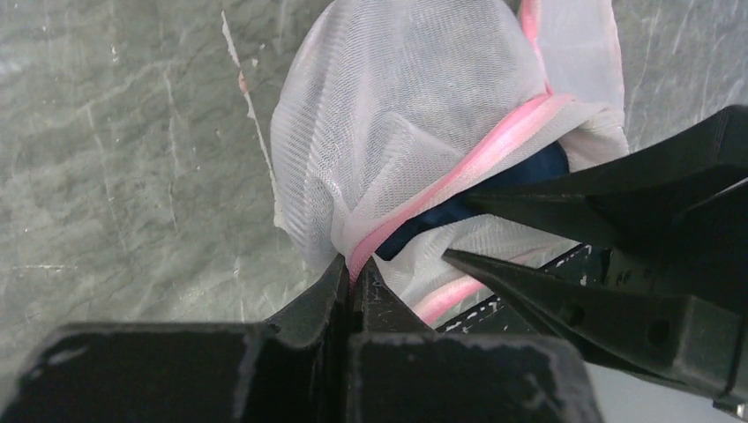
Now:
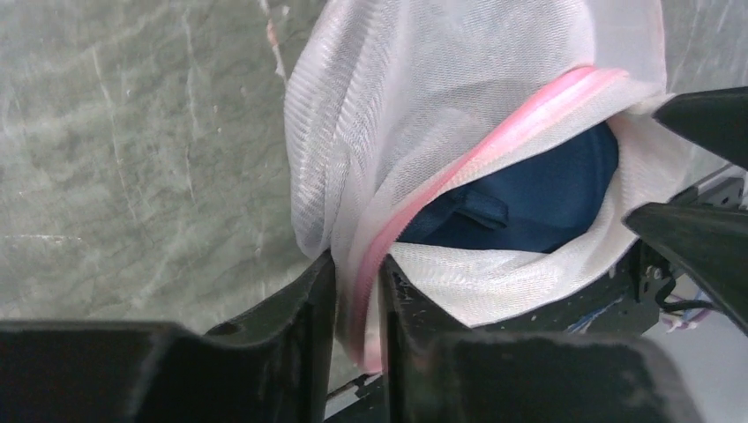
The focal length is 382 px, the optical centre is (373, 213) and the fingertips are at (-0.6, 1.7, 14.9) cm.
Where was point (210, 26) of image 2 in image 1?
[188, 81]
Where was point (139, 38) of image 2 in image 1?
[127, 94]
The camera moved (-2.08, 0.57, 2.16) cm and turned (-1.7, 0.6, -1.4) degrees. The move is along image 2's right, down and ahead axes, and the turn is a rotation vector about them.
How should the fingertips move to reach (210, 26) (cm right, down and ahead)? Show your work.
Match in image 1: (188, 81)
Lens distortion: small
Corrected for the turn = (188, 81) rotated by (1.7, -0.6, 1.4) degrees = (184, 63)
Parallax in y = 63 - 26 = 37 px
Pixels from centre = 63 - 213 = -150 px
Depth = (focal length * move down - pixels from centre * move ahead) / parallax = (382 * 0.57 - (-150) * 2.16) / 37 = (217.74 - (-324)) / 37 = 541.74 / 37 = 14.6 cm
Right of the camera = (x - centre x) * depth / focal length = (210 - 373) * 14.6 / 382 = -6.2 cm
Down from the camera = (y - centre y) * depth / focal length = (26 - 213) * 14.6 / 382 = -7.1 cm
From the fingertips = (right, down, depth) - fingertips = (-6.2, -7.1, 14.6) - (-0.6, 1.7, 14.9) = (-5.6, -8.8, -0.3) cm
If I closed now, would that point be between the fingertips? no
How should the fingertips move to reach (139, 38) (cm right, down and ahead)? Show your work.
Match in image 1: (127, 94)
Lens distortion: small
Corrected for the turn = (127, 94) rotated by (1.7, -0.6, 1.4) degrees = (122, 74)
Parallax in y = 74 - 38 = 36 px
Pixels from centre = 74 - 213 = -139 px
Depth = (focal length * move down - pixels from centre * move ahead) / parallax = (382 * 0.57 - (-139) * 2.16) / 36 = (217.74 - (-300.24)) / 36 = 517.98 / 36 = 14.4 cm
Right of the camera = (x - centre x) * depth / focal length = (139 - 373) * 14.4 / 382 = -8.8 cm
Down from the camera = (y - centre y) * depth / focal length = (38 - 213) * 14.4 / 382 = -6.6 cm
From the fingertips = (right, down, depth) - fingertips = (-8.8, -6.6, 14.4) - (-0.6, 1.7, 14.9) = (-8.2, -8.3, -0.5) cm
If I closed now, would that point be between the fingertips? no
